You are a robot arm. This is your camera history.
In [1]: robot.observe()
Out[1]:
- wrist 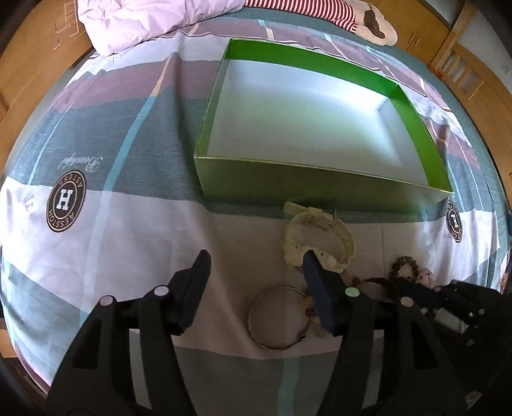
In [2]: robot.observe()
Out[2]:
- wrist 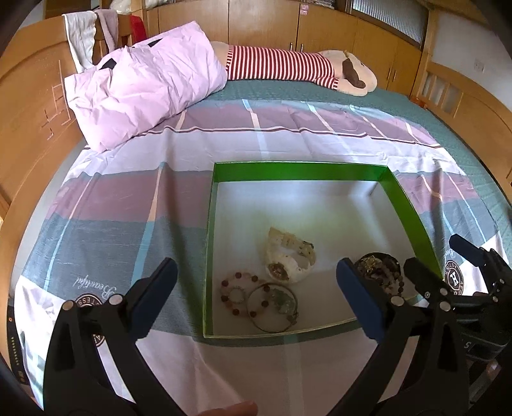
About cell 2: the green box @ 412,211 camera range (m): 0.216
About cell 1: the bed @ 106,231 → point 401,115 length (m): 0.424
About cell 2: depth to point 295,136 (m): 0.444
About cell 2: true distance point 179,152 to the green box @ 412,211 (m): 0.440
